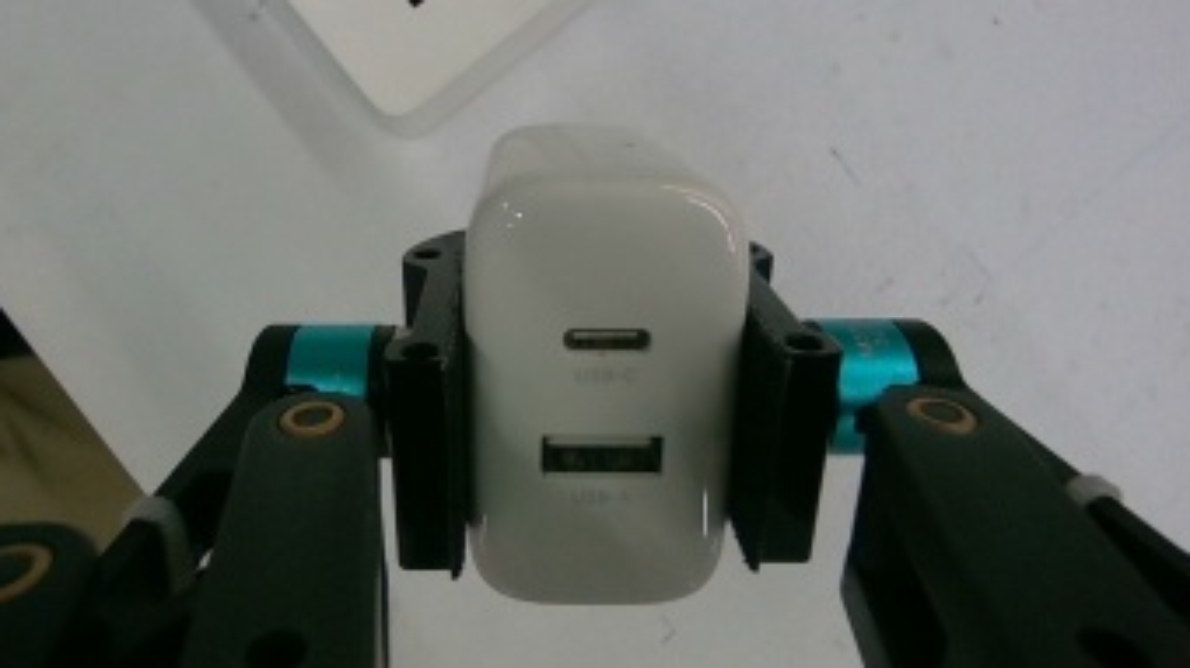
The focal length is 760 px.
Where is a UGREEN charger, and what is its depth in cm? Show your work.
Location: (607, 250)
Edges: (474, 365), (736, 365)
Span in the image = 736 - 474 = 262 px
Actual span ≈ 2.9 cm
Distance = focal length * actual span / span in the image = 760 * 2.9 / 262 = 8.4 cm
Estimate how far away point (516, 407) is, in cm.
8.6
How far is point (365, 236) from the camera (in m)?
0.241
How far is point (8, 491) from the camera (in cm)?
34.8
